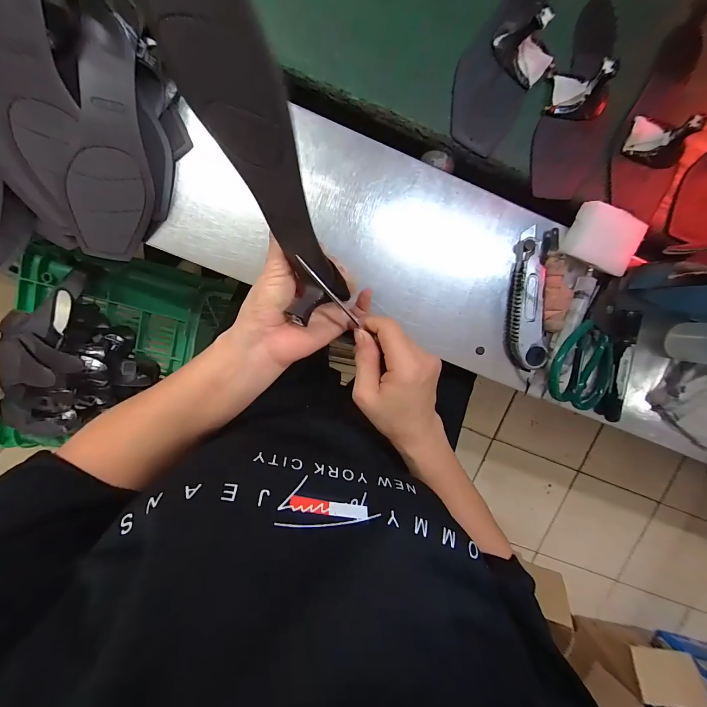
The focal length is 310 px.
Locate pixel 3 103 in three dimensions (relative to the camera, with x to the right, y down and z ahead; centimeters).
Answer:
(-30.7, -21.9, 27.2)

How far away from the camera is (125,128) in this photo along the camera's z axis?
295 mm

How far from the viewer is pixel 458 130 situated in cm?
36.3

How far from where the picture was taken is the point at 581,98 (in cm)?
35.6

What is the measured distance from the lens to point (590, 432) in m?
1.184

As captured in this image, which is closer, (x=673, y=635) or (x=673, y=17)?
(x=673, y=17)

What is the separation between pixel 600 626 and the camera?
4.018 feet

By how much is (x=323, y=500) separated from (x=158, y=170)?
1.199ft

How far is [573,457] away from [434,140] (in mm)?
1291

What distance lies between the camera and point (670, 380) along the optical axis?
408 mm

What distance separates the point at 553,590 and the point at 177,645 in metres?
1.363

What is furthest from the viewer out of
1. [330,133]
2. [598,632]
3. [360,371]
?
[598,632]

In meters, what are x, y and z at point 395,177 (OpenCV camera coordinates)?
(0.047, -0.201, 0.354)

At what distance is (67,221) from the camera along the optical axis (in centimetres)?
32.9

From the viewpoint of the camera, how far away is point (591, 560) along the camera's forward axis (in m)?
1.345

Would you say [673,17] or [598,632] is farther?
[598,632]

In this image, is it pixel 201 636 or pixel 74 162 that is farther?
pixel 74 162

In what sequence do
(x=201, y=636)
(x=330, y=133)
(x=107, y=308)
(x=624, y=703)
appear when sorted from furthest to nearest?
1. (x=624, y=703)
2. (x=107, y=308)
3. (x=330, y=133)
4. (x=201, y=636)

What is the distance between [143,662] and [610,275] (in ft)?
1.662

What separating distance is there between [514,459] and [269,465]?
145.2 cm

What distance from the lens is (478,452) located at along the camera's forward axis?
1267 mm

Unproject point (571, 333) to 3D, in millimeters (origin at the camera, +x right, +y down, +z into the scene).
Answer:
(254, -24, 361)

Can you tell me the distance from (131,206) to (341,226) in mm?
219
